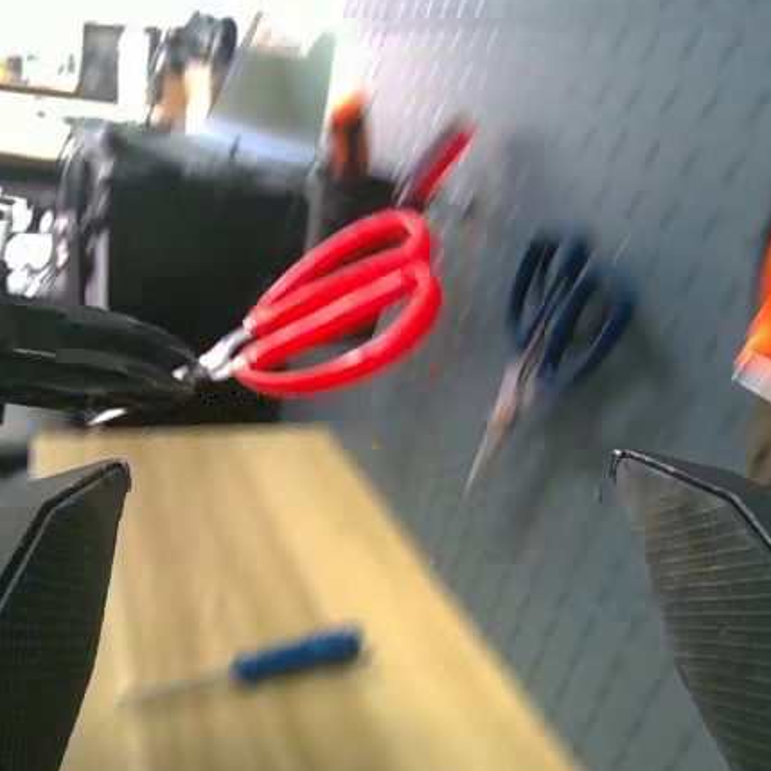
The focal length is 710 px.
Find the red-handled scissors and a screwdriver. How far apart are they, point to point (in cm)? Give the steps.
Red-handled scissors: pixel (333, 293), depth ≈ 26.4 cm
Screwdriver: pixel (333, 646), depth ≈ 45.4 cm
Offset in the image plane ≈ 19.3 cm
Depth offset = 45.4 − 26.4 = 19.0 cm
Total distance = √(offset in the image plane² + depth offset²) = √(19.3² + 19.0²) = 27.1 cm
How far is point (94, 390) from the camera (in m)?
0.273
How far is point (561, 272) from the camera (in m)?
0.374
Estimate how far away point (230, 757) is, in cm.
37.9
